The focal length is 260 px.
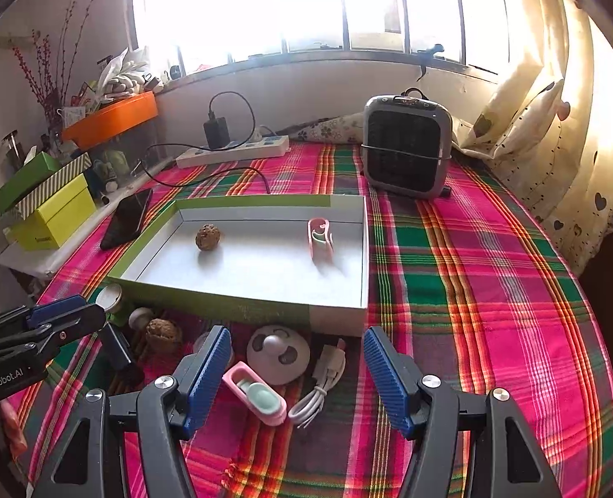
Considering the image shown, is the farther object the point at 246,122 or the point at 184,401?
the point at 246,122

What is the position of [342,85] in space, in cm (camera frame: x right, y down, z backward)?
(8.4, -36.8, -49.0)

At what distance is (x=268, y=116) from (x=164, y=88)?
32.3 cm

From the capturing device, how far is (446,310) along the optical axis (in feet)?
0.61

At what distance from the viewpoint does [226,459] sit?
11.2cm

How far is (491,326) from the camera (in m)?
0.17

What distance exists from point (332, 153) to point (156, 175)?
16.09 inches

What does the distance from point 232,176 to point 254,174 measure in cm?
4.0

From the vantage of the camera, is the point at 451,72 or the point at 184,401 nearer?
the point at 184,401

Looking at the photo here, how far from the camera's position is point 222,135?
496mm

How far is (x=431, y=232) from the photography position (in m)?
0.27

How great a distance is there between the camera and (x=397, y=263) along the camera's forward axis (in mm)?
233

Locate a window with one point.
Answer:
(296, 15)

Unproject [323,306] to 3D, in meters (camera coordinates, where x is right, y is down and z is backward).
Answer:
(0.011, 0.037, -0.160)

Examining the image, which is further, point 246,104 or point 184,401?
point 246,104

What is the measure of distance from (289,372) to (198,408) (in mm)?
89

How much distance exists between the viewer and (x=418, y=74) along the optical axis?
436mm

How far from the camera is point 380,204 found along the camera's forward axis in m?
0.32
